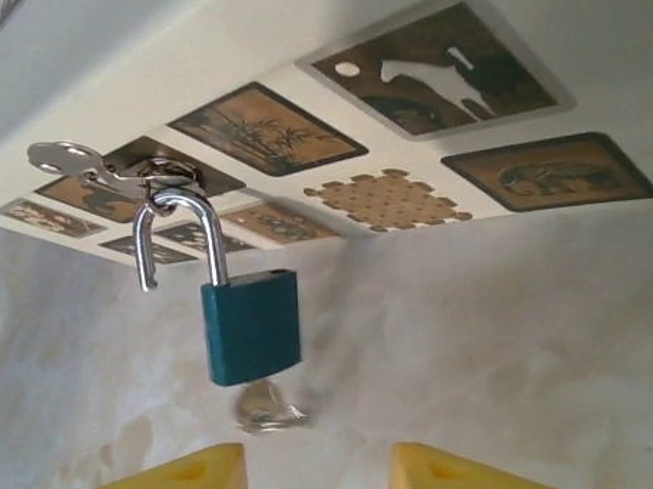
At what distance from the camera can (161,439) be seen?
0.627 feet

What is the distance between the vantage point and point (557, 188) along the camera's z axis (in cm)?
10.6

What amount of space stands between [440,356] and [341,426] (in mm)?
32

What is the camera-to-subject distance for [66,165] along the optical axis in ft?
0.420

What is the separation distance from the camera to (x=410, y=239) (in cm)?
14.0

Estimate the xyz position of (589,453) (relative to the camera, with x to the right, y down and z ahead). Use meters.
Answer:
(0.045, 0.036, 0.097)

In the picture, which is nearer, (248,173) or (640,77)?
(640,77)

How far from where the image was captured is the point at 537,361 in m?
0.108

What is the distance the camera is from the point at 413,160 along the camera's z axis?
0.346ft

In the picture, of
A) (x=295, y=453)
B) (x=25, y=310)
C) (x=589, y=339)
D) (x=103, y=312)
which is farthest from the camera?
(x=25, y=310)

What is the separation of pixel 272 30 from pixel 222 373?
0.081m

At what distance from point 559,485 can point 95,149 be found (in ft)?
0.367

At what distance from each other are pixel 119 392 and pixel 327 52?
0.187 m

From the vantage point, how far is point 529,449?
0.104 meters

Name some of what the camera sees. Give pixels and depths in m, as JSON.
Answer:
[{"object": "key", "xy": [265, 406], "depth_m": 0.152}, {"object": "padlock", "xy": [249, 325], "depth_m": 0.131}, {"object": "cream box", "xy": [287, 10], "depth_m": 0.070}]

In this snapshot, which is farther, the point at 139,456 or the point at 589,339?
the point at 139,456

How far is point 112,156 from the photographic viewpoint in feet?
0.400

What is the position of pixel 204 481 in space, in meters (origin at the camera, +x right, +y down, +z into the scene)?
(-0.017, 0.032, 0.076)
